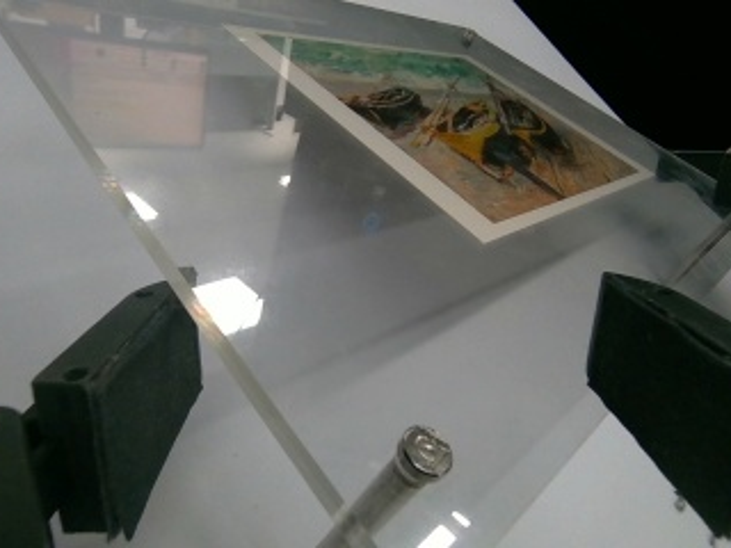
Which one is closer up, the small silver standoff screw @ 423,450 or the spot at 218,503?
The small silver standoff screw @ 423,450
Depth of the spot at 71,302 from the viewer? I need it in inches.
4.7 inches
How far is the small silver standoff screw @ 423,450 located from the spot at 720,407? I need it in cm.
4.1 centimetres
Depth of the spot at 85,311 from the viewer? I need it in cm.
12.0 centimetres
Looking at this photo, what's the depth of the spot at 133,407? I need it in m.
0.066 metres
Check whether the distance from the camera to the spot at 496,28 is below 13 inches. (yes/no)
No
